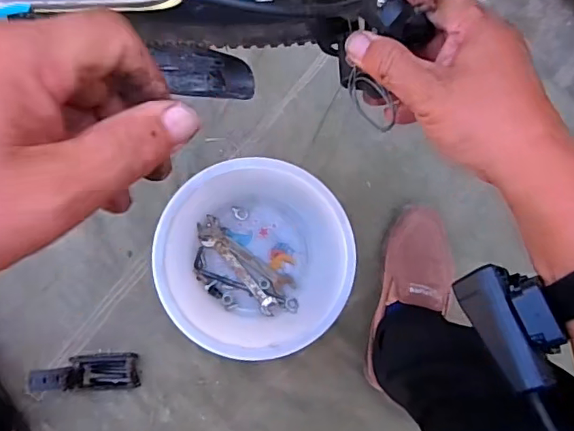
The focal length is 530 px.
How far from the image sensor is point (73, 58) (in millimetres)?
178

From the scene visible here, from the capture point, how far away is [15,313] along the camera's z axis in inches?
28.53

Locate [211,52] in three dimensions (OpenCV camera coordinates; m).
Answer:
(-0.094, -0.202, 0.658)

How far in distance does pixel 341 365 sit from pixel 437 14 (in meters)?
0.54

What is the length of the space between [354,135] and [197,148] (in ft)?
0.74

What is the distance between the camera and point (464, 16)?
29.8 centimetres

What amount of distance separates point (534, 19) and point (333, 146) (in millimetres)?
349

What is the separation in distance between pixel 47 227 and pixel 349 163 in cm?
61.6

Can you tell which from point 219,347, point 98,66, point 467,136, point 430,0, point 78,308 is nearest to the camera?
point 98,66

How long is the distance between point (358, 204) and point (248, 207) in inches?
6.19

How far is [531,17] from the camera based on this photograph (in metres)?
0.78

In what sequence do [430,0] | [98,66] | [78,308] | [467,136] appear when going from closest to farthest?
1. [98,66]
2. [467,136]
3. [430,0]
4. [78,308]

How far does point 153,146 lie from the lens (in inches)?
7.71

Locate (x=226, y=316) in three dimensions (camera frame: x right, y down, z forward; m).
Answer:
(-0.082, 0.138, 0.727)

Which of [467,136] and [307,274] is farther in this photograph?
[307,274]

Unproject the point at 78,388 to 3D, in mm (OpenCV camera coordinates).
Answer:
(-286, 237, 729)

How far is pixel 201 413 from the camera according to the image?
720 millimetres

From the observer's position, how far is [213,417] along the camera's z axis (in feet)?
2.35

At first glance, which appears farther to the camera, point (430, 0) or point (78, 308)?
point (78, 308)

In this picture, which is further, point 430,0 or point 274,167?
point 274,167

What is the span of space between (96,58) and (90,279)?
603 mm

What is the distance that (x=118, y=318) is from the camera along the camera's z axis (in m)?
0.74

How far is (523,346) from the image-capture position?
280mm
